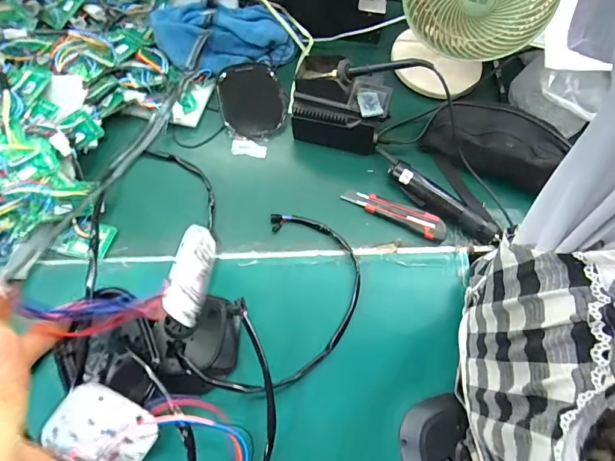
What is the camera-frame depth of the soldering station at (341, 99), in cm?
65.6
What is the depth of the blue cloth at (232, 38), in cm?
71.6
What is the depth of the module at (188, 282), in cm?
46.1
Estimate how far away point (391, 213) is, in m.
0.634
